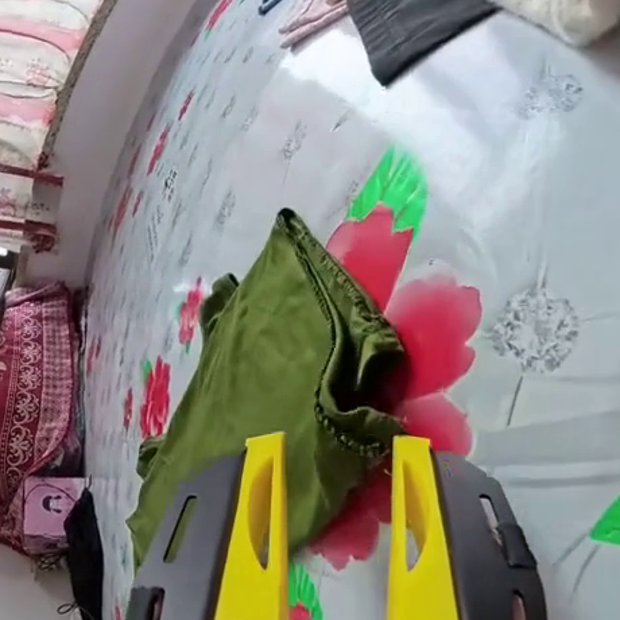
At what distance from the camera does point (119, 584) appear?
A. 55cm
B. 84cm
A. 55cm
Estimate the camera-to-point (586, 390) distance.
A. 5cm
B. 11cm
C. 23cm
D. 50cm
B. 11cm
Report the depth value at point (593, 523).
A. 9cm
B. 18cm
A. 9cm
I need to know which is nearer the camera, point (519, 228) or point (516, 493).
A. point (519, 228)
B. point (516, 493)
B. point (516, 493)
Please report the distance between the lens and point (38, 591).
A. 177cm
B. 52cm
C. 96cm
C. 96cm
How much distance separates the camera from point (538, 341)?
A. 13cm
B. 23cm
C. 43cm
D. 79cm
A. 13cm
